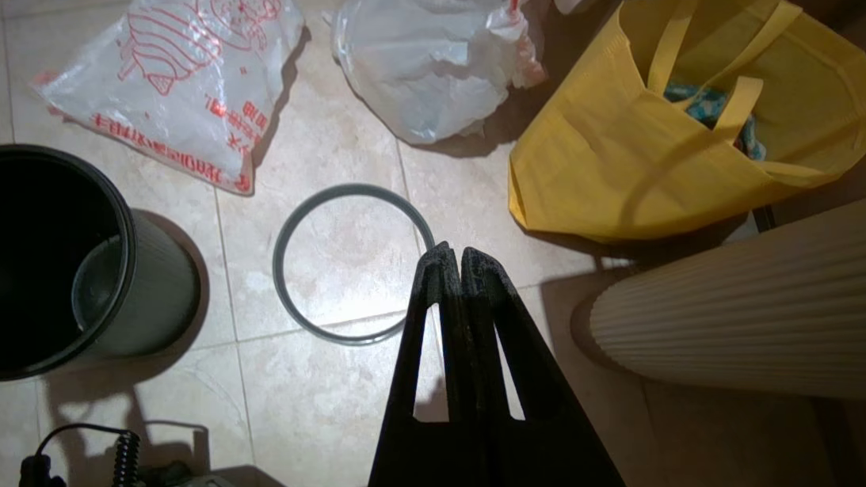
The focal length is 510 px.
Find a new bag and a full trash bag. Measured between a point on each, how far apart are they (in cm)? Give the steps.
New bag: pixel (173, 84), depth ≈ 71.8 cm
Full trash bag: pixel (426, 59), depth ≈ 68.5 cm
Offset across the image ≈ 35.9 cm
Depth offset = 71.8 - 68.5 = 3.3 cm
Total distance = sqrt(offset across the image^2 + depth offset^2) = sqrt(35.9^2 + 3.3^2) = 36.1 cm
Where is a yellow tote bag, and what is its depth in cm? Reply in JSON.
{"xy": [688, 123], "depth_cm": 48.2}
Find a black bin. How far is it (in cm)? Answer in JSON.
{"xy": [15, 261], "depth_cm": 66.8}
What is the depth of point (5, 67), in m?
0.834
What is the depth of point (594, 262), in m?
0.831
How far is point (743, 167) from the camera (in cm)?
48.5
